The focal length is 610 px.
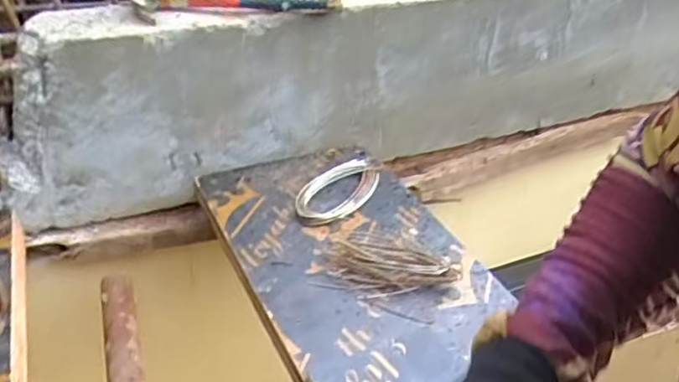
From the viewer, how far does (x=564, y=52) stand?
1.215 metres

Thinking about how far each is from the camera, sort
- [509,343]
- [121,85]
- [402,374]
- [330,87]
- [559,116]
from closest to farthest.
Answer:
[509,343] → [402,374] → [121,85] → [330,87] → [559,116]

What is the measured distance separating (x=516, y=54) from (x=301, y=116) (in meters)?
0.445

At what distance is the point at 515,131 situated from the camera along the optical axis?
1.265 m

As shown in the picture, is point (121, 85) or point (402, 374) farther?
point (121, 85)

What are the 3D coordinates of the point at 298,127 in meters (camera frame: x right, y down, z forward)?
(-0.071, -0.108, 1.045)

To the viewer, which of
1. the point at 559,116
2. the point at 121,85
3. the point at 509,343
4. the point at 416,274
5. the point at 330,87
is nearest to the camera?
the point at 509,343

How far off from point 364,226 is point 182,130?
329 millimetres

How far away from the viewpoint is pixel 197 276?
1029 millimetres

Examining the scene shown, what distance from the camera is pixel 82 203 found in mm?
961

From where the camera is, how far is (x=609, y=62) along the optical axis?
1.260m

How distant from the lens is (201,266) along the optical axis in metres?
1.034

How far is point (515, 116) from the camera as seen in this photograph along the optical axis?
4.071 feet

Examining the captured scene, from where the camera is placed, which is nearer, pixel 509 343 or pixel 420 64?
pixel 509 343

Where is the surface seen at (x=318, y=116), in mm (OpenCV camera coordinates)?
(-37, -127, 1054)

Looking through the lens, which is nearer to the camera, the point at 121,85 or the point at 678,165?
the point at 678,165

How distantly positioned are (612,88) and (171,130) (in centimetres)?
91.4

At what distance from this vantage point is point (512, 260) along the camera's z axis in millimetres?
1556

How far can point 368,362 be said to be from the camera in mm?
673

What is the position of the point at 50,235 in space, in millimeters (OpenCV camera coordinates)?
(-449, 70, 956)

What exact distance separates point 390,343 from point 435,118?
0.560 metres

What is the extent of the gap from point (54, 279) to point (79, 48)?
391 millimetres

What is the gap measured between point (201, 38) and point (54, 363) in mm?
641
